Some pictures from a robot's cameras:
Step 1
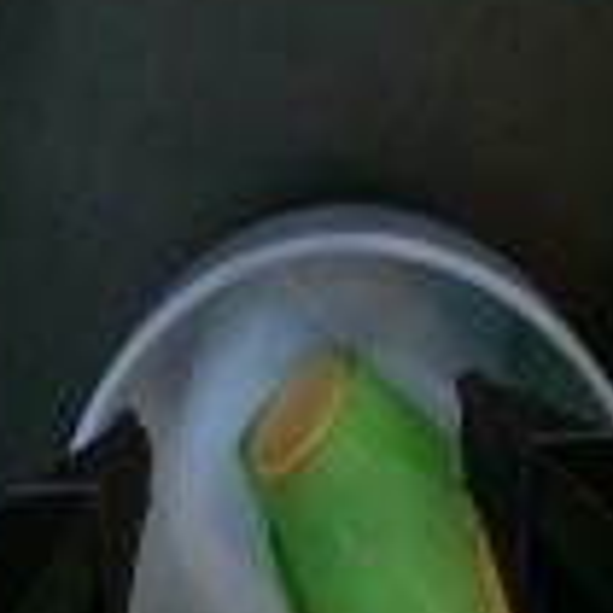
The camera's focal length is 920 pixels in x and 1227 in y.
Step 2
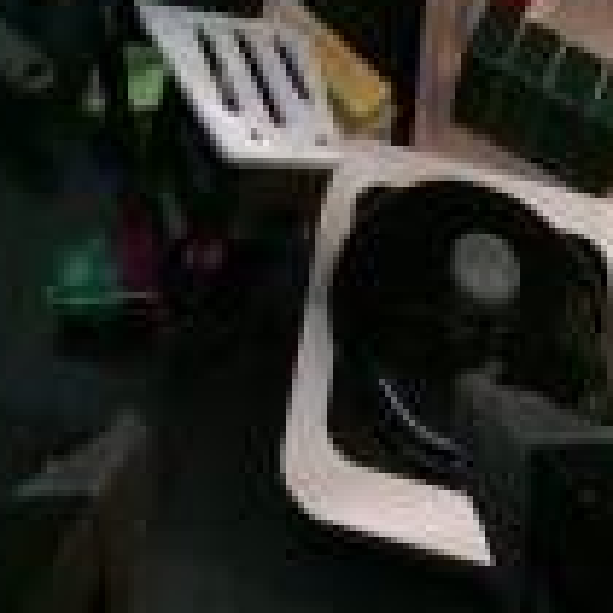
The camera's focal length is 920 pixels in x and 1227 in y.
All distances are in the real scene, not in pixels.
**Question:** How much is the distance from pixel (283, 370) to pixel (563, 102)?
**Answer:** ~7 inches

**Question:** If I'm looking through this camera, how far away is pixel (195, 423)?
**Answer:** ~14 inches

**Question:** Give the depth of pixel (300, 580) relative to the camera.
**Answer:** ~13 inches

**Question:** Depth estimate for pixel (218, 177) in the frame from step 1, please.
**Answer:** ~9 inches

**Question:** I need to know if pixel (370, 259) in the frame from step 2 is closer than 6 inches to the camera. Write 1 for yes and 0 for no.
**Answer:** 0

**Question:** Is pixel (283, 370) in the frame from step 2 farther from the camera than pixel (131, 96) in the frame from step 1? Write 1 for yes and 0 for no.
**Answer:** 1

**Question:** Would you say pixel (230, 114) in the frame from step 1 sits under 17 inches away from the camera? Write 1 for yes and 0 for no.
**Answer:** 1

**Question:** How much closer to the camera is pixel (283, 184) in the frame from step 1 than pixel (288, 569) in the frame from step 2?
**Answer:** 4 inches

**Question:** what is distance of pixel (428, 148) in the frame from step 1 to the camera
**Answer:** ~9 inches

